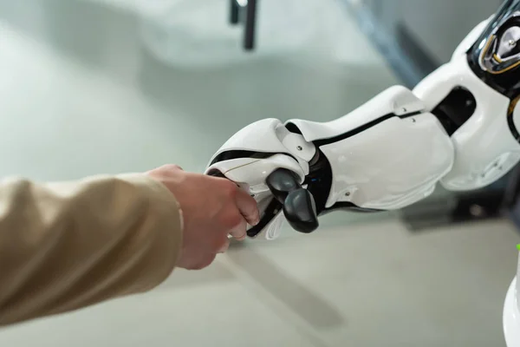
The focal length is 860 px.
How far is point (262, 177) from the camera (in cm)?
86.5
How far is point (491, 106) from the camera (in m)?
0.977
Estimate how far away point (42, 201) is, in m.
0.732
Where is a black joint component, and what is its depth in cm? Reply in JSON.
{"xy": [294, 200], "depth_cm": 80.8}
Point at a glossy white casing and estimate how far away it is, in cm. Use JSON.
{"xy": [383, 152], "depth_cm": 94.2}
